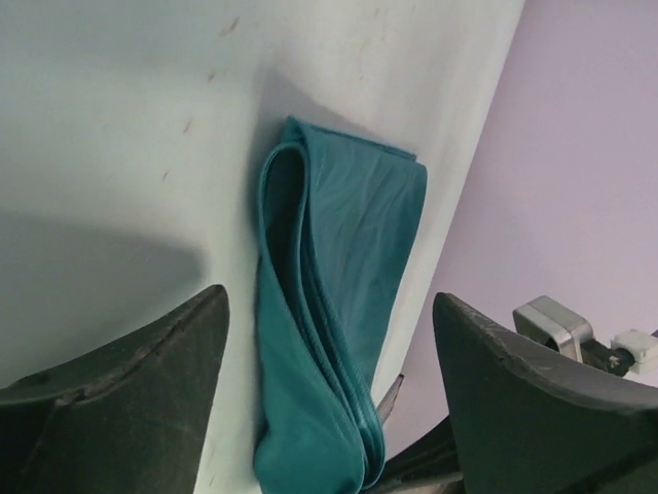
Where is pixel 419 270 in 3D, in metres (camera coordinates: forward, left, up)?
(0.598, -0.123, -0.031)

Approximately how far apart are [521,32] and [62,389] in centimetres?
76.7

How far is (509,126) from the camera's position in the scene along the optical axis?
69.6cm

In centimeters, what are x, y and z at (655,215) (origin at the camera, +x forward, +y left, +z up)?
(63.9, -48.0, 4.6)

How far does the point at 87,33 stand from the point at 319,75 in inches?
4.01

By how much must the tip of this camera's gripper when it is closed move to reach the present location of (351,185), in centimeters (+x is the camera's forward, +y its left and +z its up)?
(6.6, -1.1, 4.8)

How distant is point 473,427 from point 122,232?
10.0cm

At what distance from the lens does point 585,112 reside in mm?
650

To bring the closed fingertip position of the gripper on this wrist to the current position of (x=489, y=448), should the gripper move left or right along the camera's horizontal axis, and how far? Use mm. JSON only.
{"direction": "right", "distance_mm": 35}

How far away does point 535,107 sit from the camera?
0.676m

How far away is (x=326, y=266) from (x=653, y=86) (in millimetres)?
645

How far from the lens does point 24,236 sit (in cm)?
8.9

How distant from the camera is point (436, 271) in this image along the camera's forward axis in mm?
786

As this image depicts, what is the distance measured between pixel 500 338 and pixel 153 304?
3.84 inches

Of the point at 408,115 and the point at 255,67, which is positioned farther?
the point at 408,115

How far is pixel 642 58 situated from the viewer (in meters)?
0.610

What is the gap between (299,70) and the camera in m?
0.161

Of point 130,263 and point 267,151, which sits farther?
point 267,151

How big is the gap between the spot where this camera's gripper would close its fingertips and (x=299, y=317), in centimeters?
3.8

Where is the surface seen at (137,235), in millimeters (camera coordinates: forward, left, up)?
(118, 51, 3)

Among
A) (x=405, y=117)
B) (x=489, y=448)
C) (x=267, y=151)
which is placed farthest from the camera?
(x=405, y=117)

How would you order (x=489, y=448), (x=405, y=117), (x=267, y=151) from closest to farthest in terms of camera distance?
(x=489, y=448) → (x=267, y=151) → (x=405, y=117)

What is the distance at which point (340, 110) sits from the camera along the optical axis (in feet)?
0.669

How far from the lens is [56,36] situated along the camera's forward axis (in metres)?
0.082

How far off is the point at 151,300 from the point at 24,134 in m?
0.061

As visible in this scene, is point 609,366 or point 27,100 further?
point 609,366

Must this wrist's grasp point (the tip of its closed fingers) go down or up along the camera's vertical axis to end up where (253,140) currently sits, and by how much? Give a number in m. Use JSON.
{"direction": "up", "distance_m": 0.054}
